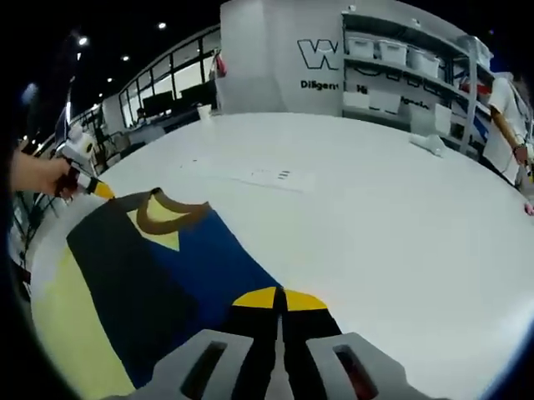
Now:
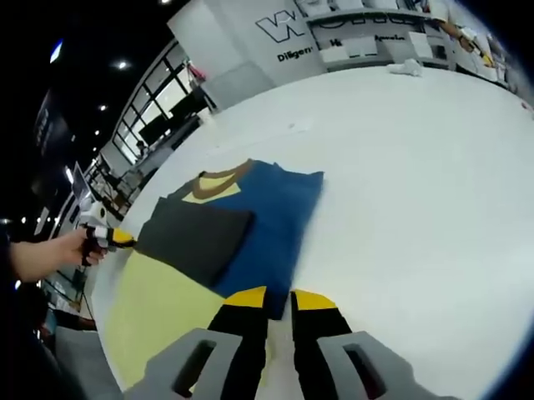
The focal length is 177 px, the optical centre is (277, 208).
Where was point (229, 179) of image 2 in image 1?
[175, 219]
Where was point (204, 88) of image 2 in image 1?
[217, 84]
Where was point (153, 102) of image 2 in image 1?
[170, 75]
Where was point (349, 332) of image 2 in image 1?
on the gripper
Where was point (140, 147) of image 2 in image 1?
[139, 114]
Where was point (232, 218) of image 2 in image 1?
[156, 291]
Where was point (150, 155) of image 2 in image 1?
[143, 127]
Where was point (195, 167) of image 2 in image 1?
[163, 173]
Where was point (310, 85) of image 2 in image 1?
[321, 125]
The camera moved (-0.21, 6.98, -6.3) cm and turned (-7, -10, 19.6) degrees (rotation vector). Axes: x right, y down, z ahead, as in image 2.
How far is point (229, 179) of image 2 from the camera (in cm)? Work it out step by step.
Match in image 1: (175, 219)
Lens distortion: too large to triangulate
Depth by eye ≈ 26.5 cm
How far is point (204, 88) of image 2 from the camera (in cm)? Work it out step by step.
Match in image 1: (217, 84)
Lens distortion: too large to triangulate
Depth by eye ≈ 86.0 cm
